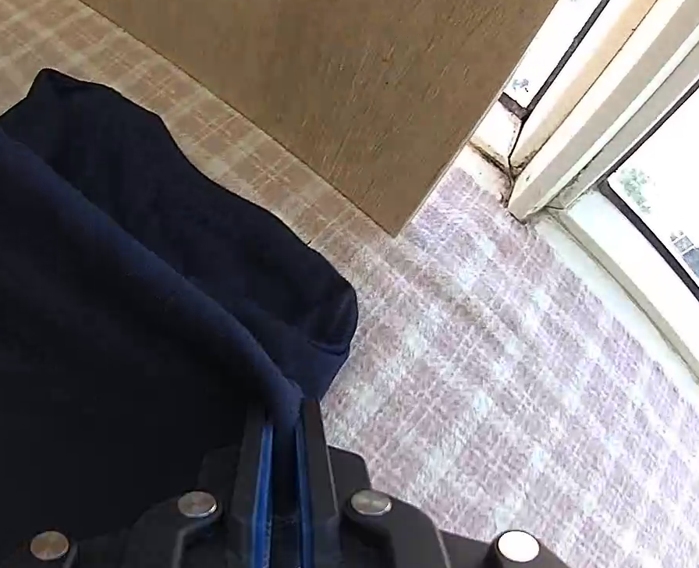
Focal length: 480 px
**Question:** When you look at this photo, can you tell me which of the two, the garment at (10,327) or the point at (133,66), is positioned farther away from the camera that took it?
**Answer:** The point at (133,66).

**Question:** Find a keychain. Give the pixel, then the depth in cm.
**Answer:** Can't see any keychain.

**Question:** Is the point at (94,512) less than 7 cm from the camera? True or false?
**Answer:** False.

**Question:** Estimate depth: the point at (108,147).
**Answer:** Around 22.7 cm.

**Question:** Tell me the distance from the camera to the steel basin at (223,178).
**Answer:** Not in this picture.

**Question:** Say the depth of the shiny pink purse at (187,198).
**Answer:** Not in this picture.

